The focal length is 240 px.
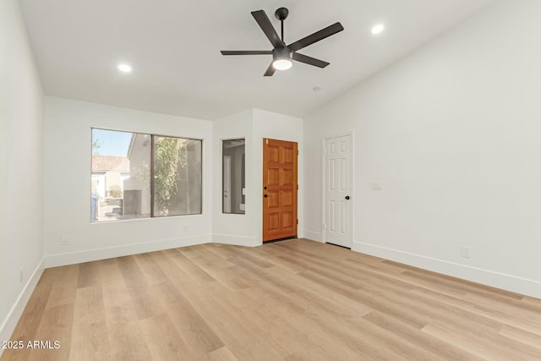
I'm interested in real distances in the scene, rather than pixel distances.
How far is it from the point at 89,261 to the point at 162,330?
2.72m

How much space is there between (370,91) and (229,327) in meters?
4.27

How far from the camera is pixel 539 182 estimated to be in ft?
9.08

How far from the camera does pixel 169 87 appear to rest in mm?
3852

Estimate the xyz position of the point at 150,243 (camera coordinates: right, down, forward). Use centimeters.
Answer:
(-224, 119, 455)

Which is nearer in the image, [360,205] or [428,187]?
[428,187]

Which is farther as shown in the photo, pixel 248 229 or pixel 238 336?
pixel 248 229

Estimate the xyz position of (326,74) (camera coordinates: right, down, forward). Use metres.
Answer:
(0.95, -1.78, 4.10)

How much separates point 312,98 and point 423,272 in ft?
11.6

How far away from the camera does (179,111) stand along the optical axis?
4.70 metres

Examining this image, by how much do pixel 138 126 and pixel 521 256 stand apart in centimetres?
594

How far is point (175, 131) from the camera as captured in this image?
488 centimetres

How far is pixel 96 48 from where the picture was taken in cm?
288

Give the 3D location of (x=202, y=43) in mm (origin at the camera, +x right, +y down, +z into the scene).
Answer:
(-852, -1714, 3045)

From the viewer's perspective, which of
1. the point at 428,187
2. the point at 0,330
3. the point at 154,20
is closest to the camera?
the point at 0,330

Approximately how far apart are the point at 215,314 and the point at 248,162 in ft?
10.0

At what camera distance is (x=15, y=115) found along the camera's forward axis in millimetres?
2201

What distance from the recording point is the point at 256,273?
347 cm

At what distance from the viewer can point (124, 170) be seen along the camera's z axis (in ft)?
14.5

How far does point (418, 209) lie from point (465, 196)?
2.03ft

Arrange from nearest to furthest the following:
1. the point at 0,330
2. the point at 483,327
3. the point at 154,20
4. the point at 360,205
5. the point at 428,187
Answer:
the point at 0,330 → the point at 483,327 → the point at 154,20 → the point at 428,187 → the point at 360,205

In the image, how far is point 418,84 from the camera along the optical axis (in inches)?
148

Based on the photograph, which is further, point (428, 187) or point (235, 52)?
point (428, 187)
